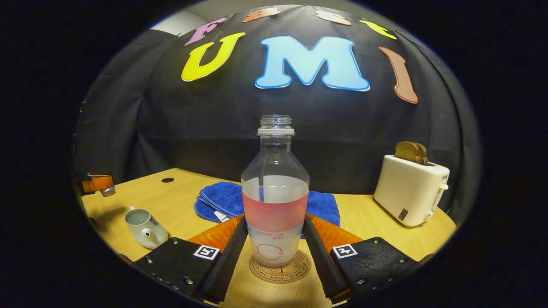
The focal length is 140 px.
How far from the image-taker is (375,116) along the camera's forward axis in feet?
1.046

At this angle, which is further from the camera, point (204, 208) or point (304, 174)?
point (204, 208)

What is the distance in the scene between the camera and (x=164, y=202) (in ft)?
0.911

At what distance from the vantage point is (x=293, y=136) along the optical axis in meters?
0.394

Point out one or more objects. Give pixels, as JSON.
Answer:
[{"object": "water bottle", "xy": [275, 205]}, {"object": "little lid", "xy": [108, 191]}, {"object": "round coaster", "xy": [280, 268]}, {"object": "toaster", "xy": [411, 190]}]

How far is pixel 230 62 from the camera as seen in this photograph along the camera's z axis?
0.388 meters

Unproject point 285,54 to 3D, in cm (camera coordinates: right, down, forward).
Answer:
(3.8, -39.9, 34.2)

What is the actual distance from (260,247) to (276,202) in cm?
7.1

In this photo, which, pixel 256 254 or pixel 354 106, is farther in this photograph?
pixel 354 106

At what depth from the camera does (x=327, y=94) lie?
34.3 centimetres

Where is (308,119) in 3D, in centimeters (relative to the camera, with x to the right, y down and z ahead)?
(9.7, -12.5, 37.3)

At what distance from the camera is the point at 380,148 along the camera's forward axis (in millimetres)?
335

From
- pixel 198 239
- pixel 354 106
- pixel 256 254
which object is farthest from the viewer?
pixel 354 106

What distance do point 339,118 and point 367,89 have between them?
16.2 cm

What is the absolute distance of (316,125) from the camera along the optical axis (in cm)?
37.1

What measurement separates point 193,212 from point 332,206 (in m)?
0.332

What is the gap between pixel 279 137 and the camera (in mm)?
103

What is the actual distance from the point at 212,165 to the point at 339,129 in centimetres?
47.2
